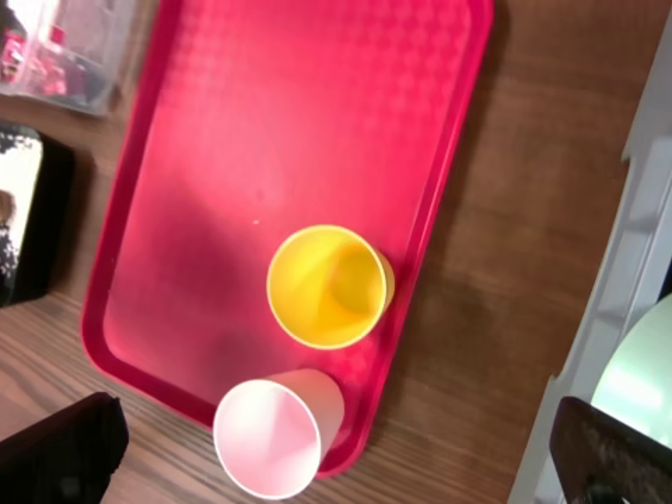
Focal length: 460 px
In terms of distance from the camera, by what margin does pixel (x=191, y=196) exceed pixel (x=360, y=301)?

The depth offset of pixel (x=191, y=196) relative to pixel (x=360, y=301) is 0.06 m.

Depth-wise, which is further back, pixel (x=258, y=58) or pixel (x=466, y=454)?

In terms of distance to the camera, between pixel (x=258, y=58) and pixel (x=466, y=454) the larger belongs to pixel (x=258, y=58).

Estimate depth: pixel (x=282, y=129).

Pixel (x=282, y=129) sits 0.39 m from the camera.

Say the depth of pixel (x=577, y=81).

The depth of pixel (x=577, y=81) is 0.31 m.

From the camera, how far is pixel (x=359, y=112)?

The range from the camera to pixel (x=359, y=112) is 0.36 m.

